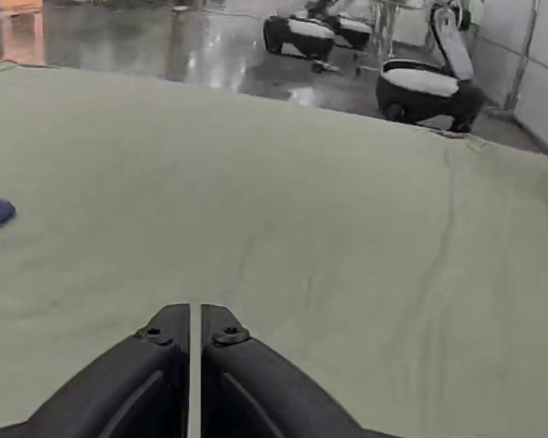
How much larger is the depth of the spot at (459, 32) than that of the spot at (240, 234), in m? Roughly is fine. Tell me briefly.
It's 1.7 m deeper.

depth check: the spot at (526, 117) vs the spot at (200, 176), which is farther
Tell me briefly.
The spot at (526, 117) is farther.

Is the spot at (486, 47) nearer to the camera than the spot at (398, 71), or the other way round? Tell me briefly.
The spot at (398, 71), I think.

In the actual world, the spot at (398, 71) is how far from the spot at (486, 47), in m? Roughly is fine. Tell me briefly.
Straight line: 1.8 m.

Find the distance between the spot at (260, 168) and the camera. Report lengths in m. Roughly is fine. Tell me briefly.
Around 0.7 m.

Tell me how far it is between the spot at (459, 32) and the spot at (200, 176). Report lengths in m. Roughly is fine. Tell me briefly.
My estimate is 2.3 m.

